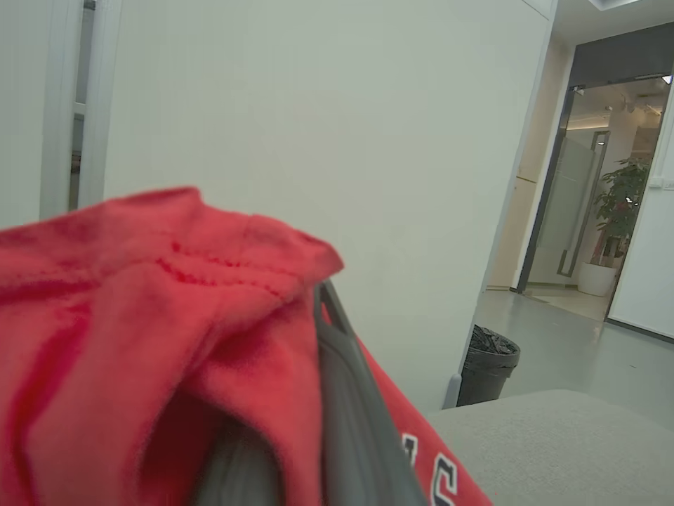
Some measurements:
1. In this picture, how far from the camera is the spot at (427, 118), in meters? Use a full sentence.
Relative to the camera, the spot at (427, 118) sits at a depth of 0.808 meters.
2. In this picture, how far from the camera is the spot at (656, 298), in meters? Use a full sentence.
Relative to the camera, the spot at (656, 298) sits at a depth of 2.919 meters.
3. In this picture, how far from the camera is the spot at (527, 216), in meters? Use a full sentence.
Relative to the camera, the spot at (527, 216) sits at a depth of 3.798 meters.
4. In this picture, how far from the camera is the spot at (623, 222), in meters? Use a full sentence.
Relative to the camera, the spot at (623, 222) sits at a depth of 3.763 meters.
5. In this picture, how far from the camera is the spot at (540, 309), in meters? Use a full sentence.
Relative to the camera, the spot at (540, 309) sits at a depth of 3.289 meters.
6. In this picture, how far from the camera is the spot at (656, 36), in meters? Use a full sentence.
Relative to the camera, the spot at (656, 36) sits at a depth of 3.121 meters.
